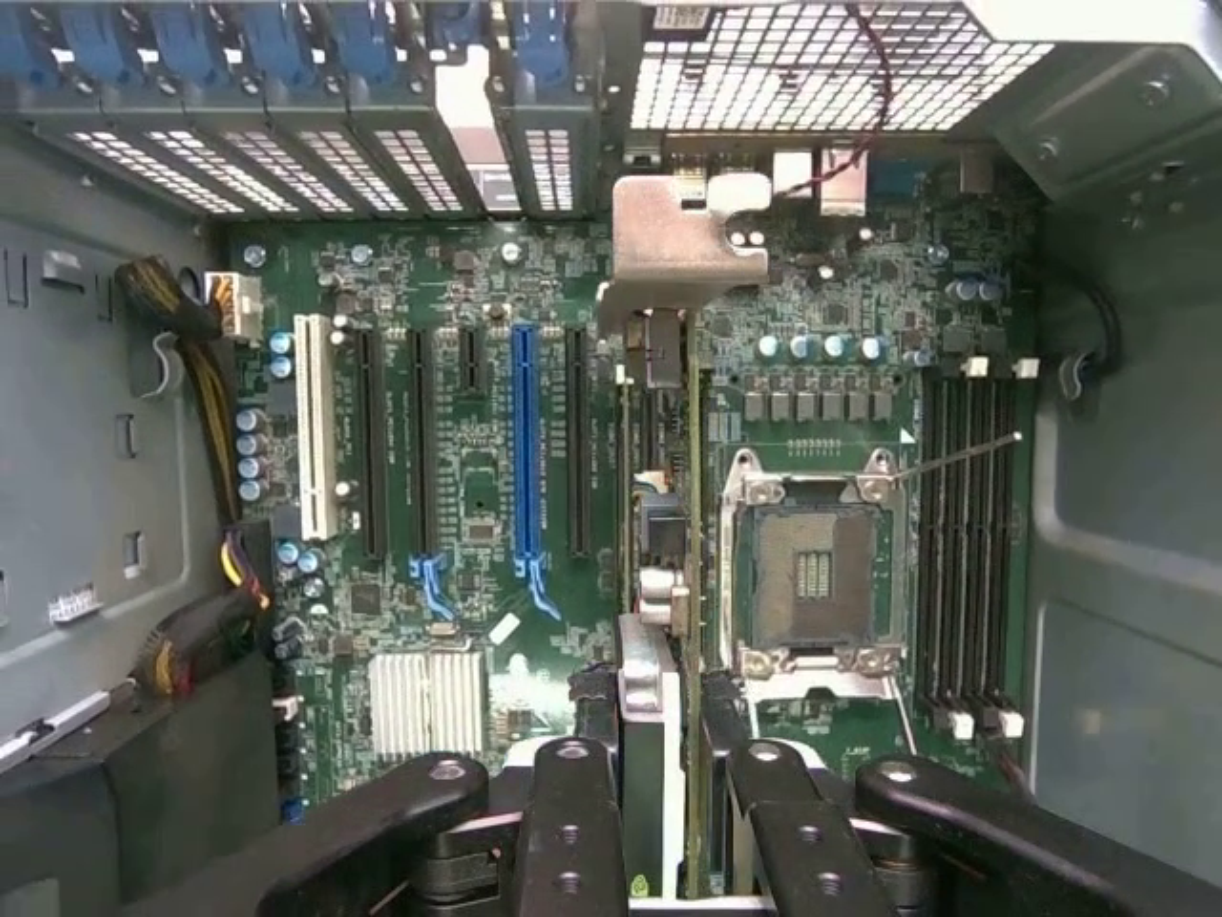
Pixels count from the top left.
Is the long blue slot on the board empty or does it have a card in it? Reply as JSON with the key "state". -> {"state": "empty"}
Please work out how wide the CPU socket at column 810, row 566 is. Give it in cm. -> ~7.7 centimeters
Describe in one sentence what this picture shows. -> A black robotic gripper holds a circuit card with a metal bracket above a green motherboard inside an open computer case.
